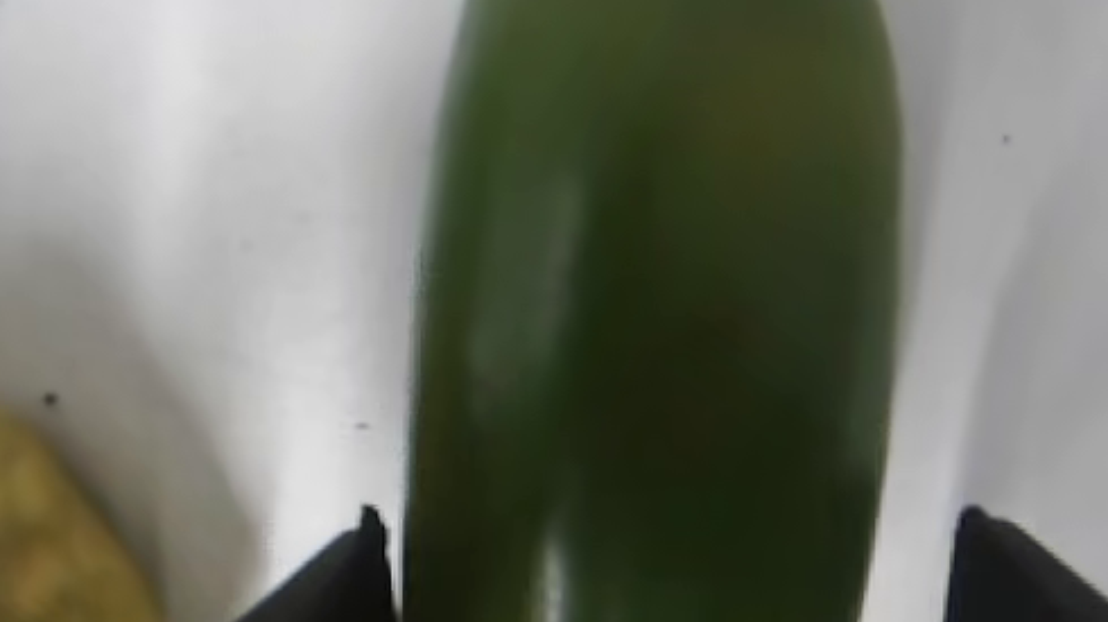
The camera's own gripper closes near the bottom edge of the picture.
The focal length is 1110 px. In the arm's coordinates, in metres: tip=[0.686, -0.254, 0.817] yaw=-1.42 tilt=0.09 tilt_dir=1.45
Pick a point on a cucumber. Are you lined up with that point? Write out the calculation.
Cucumber: at (656, 358)
Where the gripper would land: (668, 601)
Error right in the picture ≈ 0.000 m
Error up in the picture ≈ 0.036 m
Picture right, in the arm's axes = (cos(yaw), sin(yaw)) = (cos(-1.42), sin(-1.42)) = (0.150, -0.989)
Picture up, in the arm's axes = (-sin(yaw), cos(yaw)) = (0.989, 0.150)
Move = error right * picture right + error up * picture up = 0.000 * (0.150, -0.989) + 0.036 * (0.989, 0.150) = (0.036, 0.005) m
Goal = tip + move = (0.686, -0.254) + (0.036, 0.005) = (0.722, -0.249) m
Distance to move = sqrt(0.036^2 + 0.005^2) = 0.036 m
Lined up (within 0.02 m)? 0.036 >= 0.02, so no
